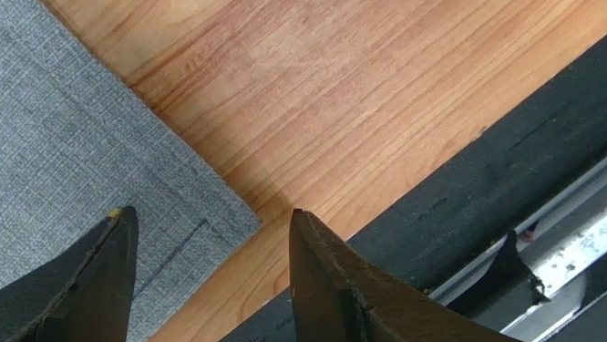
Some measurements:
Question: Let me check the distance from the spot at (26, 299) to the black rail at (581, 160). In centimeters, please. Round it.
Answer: 17 centimeters.

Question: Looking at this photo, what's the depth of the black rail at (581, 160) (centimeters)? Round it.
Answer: 19 centimeters.

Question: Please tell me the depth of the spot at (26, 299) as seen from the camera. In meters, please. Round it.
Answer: 0.08 meters.

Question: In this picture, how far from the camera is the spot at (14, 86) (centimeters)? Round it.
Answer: 14 centimeters.

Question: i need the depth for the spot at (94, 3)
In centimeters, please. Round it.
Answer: 14 centimeters.

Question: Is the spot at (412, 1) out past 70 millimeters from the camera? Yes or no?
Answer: Yes.

